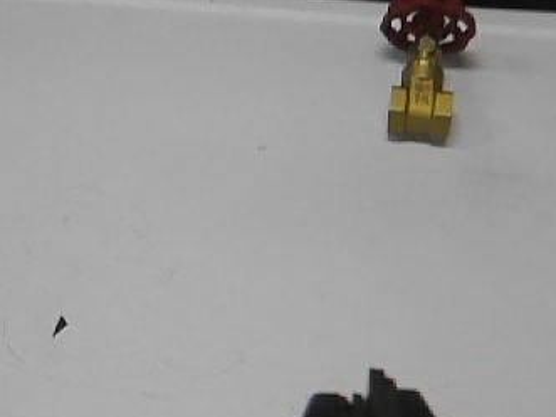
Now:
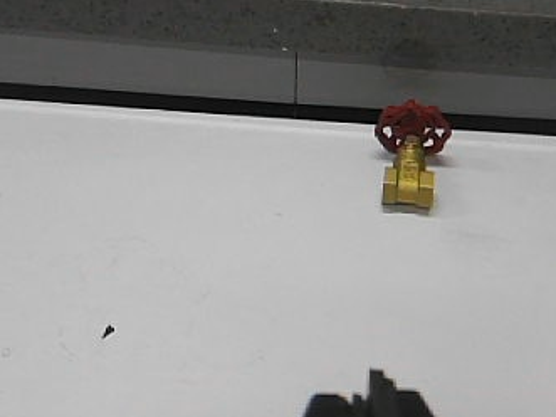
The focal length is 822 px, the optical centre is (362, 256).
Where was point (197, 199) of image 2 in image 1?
[163, 124]
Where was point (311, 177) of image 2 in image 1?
[302, 88]
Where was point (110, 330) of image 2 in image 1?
[62, 323]
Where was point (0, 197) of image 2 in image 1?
out of view
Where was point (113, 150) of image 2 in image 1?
[58, 51]
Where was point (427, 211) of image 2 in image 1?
[443, 141]
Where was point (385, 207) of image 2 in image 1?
[392, 137]
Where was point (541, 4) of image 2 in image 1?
out of view
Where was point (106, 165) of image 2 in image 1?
[50, 75]
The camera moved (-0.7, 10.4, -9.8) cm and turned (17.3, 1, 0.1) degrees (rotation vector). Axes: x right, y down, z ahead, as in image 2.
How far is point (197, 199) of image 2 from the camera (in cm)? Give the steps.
Same point in image 1: (163, 124)
Lens distortion: small
Corrected for the turn = (163, 124) rotated by (-17.3, -1, -0.1) degrees = (148, 374)
Parallax in y = 374 − 199 = 175 px
Pixels from centre = 374 − 256 = 118 px
Depth = (focal length × move down − pixels from centre × move ahead) ÷ parallax = (822 × 10.4 − 118 × (-9.8)) ÷ 175 = (8548.8 − (-1156.4)) ÷ 175 = 9705.2 ÷ 175 = 55.5 cm
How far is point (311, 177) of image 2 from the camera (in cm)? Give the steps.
Same point in image 1: (302, 88)
Lens distortion: small
Corrected for the turn = (302, 88) rotated by (-17.3, -1, -0.1) degrees = (288, 339)
Parallax in y = 339 − 177 = 162 px
Pixels from centre = 339 − 256 = 83 px
Depth = (focal length × move down − pixels from centre × move ahead) ÷ parallax = (822 × 10.4 − 83 × (-9.8)) ÷ 162 = (8548.8 − (-813.4)) ÷ 162 = 9362.2 ÷ 162 = 57.8 cm
